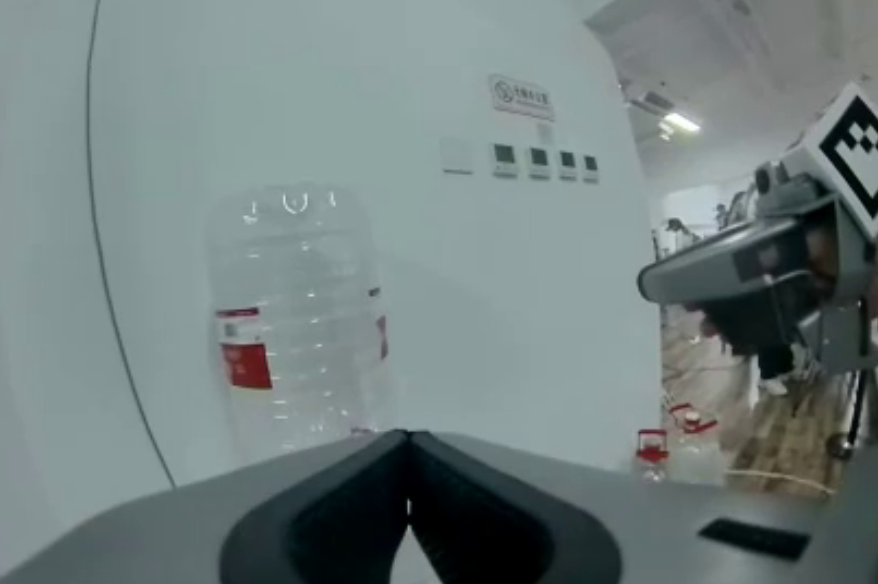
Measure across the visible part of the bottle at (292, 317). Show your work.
Actual size ≈ 23.3 cm
Opposite edges: (211, 333), (382, 301)
Size in the image = √((382 − 211)² + (333 − 301)²) = 174 px
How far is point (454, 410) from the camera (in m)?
0.74
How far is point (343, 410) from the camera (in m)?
0.42
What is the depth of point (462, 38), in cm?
81.6
